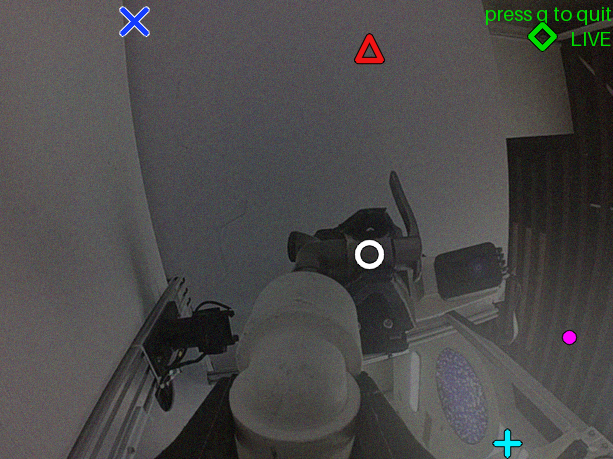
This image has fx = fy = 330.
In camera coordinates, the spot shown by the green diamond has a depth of 1211 mm.
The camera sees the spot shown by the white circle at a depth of 166 mm.
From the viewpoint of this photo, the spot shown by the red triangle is 702 mm away.
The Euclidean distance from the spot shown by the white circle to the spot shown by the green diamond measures 1942 mm.
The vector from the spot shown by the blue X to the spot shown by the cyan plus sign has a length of 3592 mm.
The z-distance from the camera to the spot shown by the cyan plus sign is 2016 mm.
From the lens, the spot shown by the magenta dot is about 1635 mm away.
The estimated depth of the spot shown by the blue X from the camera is 618 mm.
